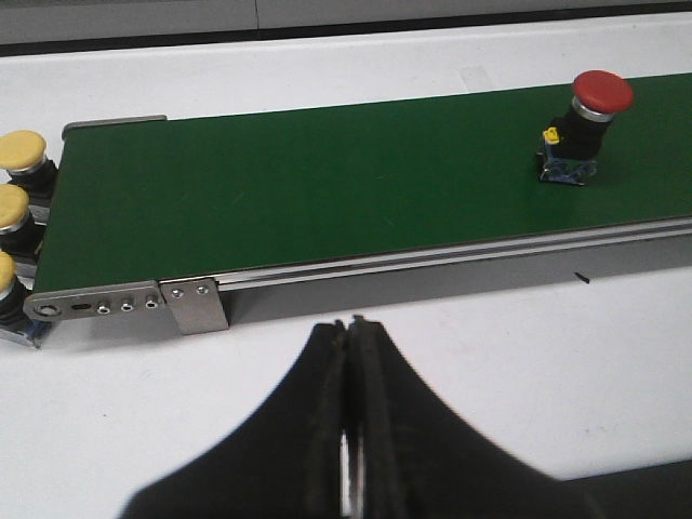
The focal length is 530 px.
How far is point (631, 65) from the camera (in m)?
0.599
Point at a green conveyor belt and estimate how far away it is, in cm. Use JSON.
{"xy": [193, 197], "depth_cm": 37.7}
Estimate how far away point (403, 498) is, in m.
0.052
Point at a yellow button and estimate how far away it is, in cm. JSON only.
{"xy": [23, 148], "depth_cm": 39.4}
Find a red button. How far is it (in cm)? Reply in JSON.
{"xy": [601, 91], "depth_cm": 35.0}
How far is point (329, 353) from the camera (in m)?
0.094
